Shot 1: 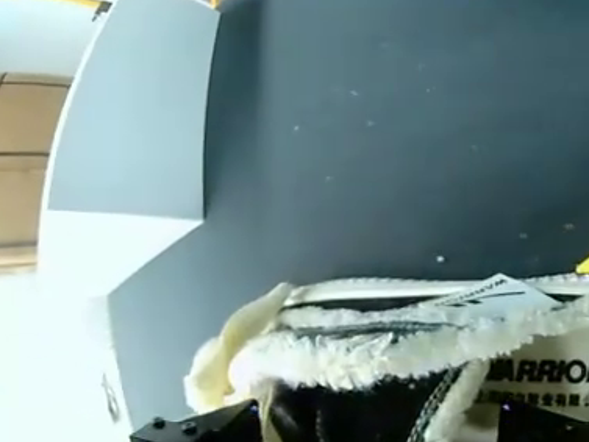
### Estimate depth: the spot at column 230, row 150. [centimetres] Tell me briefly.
Around 27.2cm.

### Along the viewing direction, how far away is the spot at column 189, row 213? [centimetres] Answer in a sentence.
It's 27.8cm away.

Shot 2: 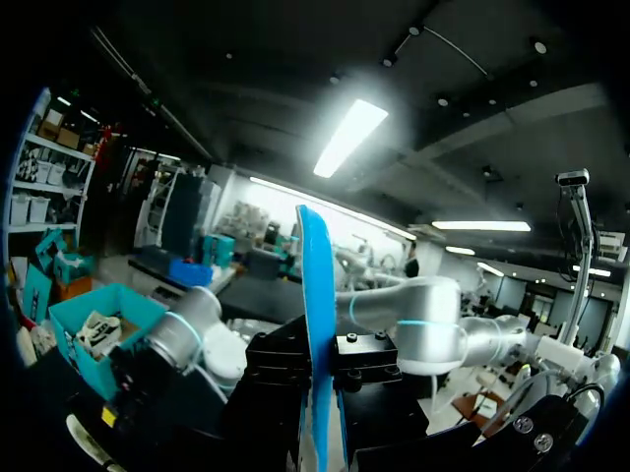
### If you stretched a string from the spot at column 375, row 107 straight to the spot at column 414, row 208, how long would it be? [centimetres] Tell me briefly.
~521.9cm

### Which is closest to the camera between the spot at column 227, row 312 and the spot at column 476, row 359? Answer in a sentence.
The spot at column 476, row 359 is nearer.

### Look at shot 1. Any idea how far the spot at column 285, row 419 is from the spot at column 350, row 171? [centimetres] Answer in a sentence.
That's roughly 13.2cm.

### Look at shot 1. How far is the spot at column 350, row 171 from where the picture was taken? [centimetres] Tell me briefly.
18.4cm.

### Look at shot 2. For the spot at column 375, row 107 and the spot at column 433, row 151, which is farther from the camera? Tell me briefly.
the spot at column 433, row 151

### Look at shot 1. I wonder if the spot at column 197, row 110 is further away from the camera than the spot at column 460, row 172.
yes

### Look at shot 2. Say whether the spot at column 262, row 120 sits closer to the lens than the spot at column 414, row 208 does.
yes

